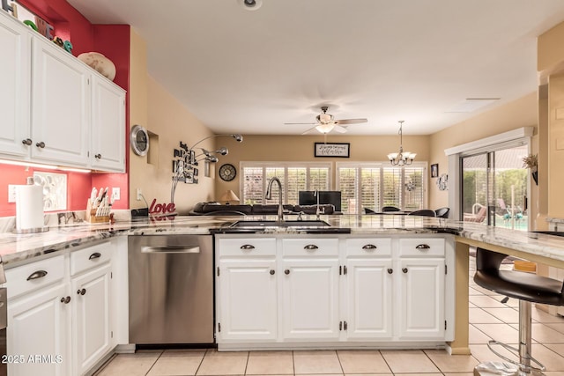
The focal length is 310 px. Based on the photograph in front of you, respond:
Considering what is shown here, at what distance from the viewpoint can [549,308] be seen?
123 inches

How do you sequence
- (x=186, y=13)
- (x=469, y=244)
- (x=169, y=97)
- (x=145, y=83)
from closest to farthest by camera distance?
1. (x=469, y=244)
2. (x=186, y=13)
3. (x=145, y=83)
4. (x=169, y=97)

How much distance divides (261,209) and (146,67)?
2620 mm

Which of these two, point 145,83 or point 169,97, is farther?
point 169,97

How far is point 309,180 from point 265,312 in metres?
6.45

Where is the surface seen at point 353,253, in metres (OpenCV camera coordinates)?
(0.51, 0.47, 2.22)

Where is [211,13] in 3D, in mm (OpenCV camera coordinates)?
(-611, -1504, 2688)

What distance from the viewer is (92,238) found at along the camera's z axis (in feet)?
6.05

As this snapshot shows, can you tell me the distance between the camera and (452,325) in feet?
7.29

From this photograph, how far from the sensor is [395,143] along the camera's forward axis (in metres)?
8.58

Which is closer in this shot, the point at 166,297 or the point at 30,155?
the point at 30,155

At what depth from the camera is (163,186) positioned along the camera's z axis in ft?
14.7

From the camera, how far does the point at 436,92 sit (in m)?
4.83

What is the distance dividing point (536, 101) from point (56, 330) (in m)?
6.19

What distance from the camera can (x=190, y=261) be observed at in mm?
2215

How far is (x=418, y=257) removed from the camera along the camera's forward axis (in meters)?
2.22

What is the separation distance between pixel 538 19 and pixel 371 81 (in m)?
1.88

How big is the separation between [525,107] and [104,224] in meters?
6.03

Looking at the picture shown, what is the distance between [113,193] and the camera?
2.79 meters

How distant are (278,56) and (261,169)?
5.04 m

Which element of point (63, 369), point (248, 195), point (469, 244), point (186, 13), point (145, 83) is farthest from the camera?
point (248, 195)

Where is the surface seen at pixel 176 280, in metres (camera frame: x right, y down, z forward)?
(-0.75, 0.66, 2.21)

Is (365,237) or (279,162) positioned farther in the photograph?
(279,162)
